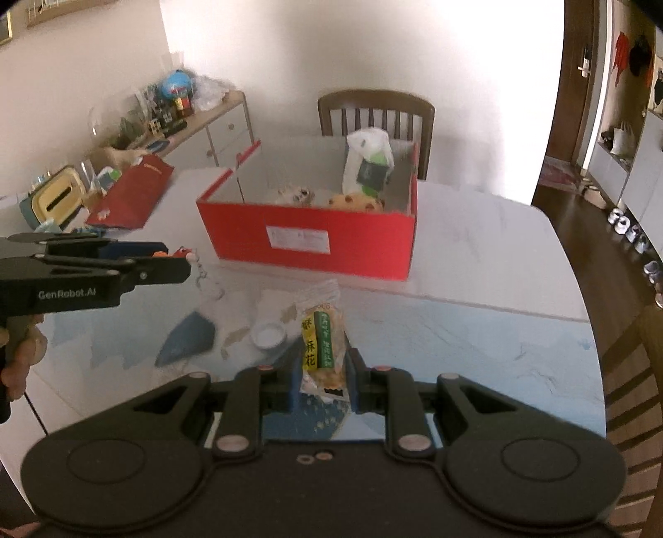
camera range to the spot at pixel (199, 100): 103.6 centimeters
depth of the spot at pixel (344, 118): 110.7 centimeters
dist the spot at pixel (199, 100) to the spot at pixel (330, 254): 110.1 centimeters
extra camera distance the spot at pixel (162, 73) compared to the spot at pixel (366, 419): 71.8 centimeters
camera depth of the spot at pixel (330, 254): 38.4 centimeters
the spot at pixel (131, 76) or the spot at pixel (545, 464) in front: The spot at pixel (545, 464)
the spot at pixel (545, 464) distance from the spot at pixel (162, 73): 156.1 centimeters
